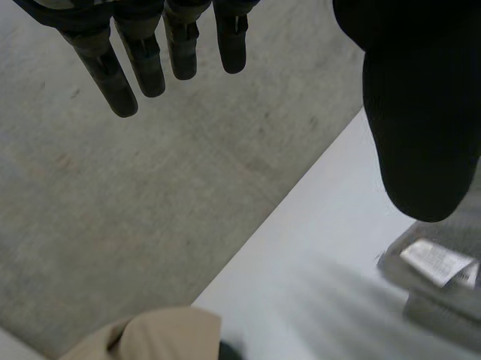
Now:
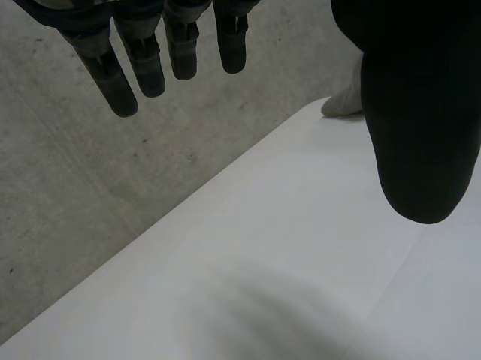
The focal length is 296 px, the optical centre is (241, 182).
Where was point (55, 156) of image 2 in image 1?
[199, 144]
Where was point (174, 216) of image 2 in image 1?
[309, 179]
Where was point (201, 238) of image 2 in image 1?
[347, 191]
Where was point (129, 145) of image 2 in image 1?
[254, 121]
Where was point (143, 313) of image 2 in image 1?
[314, 262]
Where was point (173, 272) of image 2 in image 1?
[330, 224]
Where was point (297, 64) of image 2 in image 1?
out of view
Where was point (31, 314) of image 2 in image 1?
[208, 277]
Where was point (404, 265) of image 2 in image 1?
out of view
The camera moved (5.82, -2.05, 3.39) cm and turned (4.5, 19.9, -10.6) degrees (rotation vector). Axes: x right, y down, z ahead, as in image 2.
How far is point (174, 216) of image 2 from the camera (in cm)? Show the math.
Match in image 1: (309, 179)
Lens distortion: small
With the camera's turn undone = (309, 179) rotated by (-4.5, -19.9, 10.6) degrees = (203, 205)
Disparity in x = 203 - 174 = 29 px
Pixels from centre = 203 - 241 = -38 px
Depth = (focal length · move right - pixels from centre · move ahead) / disparity = (296 · 5.82 - (-38) · 3.39) / 29 = (1722.72 - (-128.82)) / 29 = 1851.54 / 29 = 63.8 cm
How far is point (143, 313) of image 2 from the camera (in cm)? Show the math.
Match in image 1: (314, 262)
Lens distortion: small
With the camera's turn undone = (314, 262) rotated by (-4.5, -19.9, 10.6) degrees = (192, 289)
Disparity in x = 192 - 143 = 49 px
Pixels from centre = 192 - 241 = -49 px
Depth = (focal length · move right - pixels from centre · move ahead) / disparity = (296 · 5.82 - (-49) · 3.39) / 49 = (1722.72 - (-166.11)) / 49 = 1888.83 / 49 = 38.5 cm
